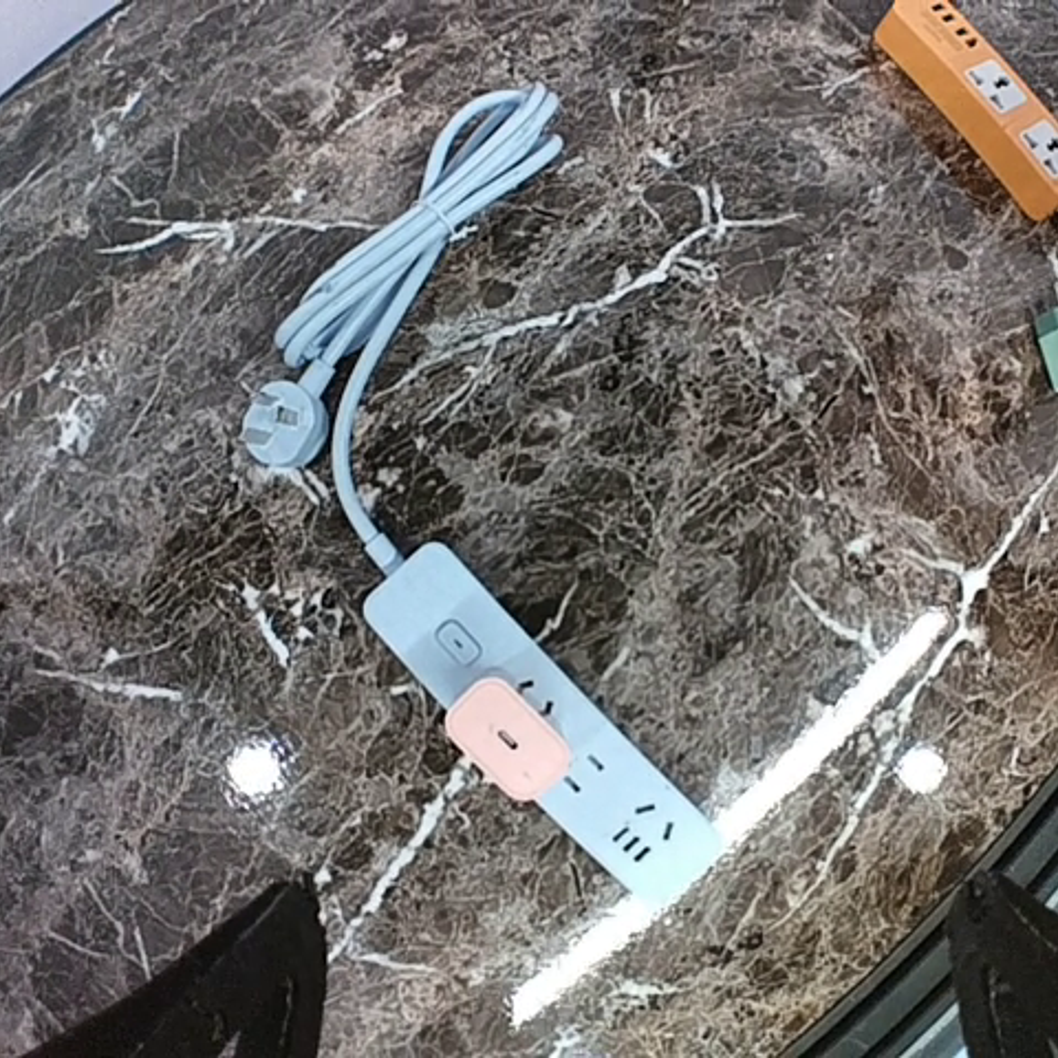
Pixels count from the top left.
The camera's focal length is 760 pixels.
Prompt: After a vertical flip of this frame, where would the orange power strip at pixel <940, 49> appear: left or right?
Response: right

Prompt: If the orange power strip at pixel <940, 49> were moved halfway toward the pink charger, would it then be left of the pink charger in the camera's view?
Response: no

